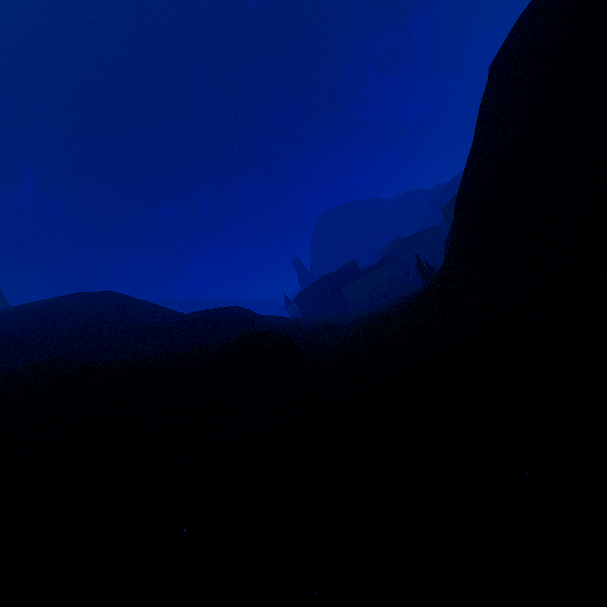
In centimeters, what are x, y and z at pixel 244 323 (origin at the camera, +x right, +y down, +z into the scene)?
(-708, 245, 3902)

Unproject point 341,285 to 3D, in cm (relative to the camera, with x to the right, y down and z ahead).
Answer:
(906, -439, 7845)

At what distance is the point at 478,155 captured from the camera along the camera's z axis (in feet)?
53.2

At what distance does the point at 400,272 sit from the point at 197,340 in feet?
168

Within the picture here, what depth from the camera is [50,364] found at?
20.1 metres

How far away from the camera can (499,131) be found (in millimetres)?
14932

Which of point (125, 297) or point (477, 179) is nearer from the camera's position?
point (477, 179)

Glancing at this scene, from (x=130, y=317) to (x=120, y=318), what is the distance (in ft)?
4.90

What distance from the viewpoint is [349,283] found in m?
72.6

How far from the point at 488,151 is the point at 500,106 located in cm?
212

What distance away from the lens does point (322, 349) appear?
22.0 metres

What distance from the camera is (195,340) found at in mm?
34513

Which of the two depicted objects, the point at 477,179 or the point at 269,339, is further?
the point at 269,339

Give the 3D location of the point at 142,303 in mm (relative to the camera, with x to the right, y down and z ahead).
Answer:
(-25124, 15, 50685)

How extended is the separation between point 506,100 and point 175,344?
1276 inches

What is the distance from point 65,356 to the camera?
2800 cm

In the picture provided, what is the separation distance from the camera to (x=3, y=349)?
101ft

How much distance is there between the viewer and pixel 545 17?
45.2ft

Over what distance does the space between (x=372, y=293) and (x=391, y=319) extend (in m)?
48.8

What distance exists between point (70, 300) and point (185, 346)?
2806 centimetres
